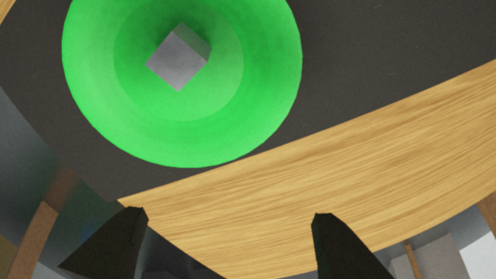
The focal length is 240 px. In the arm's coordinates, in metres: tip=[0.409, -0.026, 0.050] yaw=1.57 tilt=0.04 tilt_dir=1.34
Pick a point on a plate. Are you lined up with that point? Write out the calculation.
Plate: at (219, 93)
Where the gripper would land: (231, 110)
Error right in the image ≈ -0.010 m
Error up in the image ≈ 0.015 m
Image right, in the arm's axes = (cos(yaw), sin(yaw)) = (cos(1.57), sin(1.57)) = (0.001, 1.000)
Image up, in the arm's axes = (-sin(yaw), cos(yaw)) = (-1.000, 0.001)
Move = error right × image right + error up × image up = -0.010 × (0.001, 1.000) + 0.015 × (-1.000, 0.001) = (-0.015, -0.010) m
Goal = tip + move = (0.409, -0.026) + (-0.015, -0.010) = (0.394, -0.036) m
Distance to move = √((-0.015)² + (-0.010)²) = 0.018 m
Lined up (within 0.02 m)? 0.018 < 0.02, so yes
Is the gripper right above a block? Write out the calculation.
Block: at (179, 57)
Where the gripper would land: (231, 110)
Error right in the image ≈ -0.030 m
Error up in the image ≈ 0.057 m
Image right, in the arm's axes = (cos(yaw), sin(yaw)) = (cos(1.57), sin(1.57)) = (0.001, 1.000)
Image up, in the arm's axes = (-sin(yaw), cos(yaw)) = (-1.000, 0.001)
Move = error right × image right + error up × image up = -0.030 × (0.001, 1.000) + 0.057 × (-1.000, 0.001) = (-0.057, -0.030) m
Goal = tip + move = (0.409, -0.026) + (-0.057, -0.030) = (0.352, -0.056) m
Distance to move = √((-0.057)² + (-0.030)²) = 0.064 m
Lined up (within 0.02 m)? 0.064 ≥ 0.02, so no
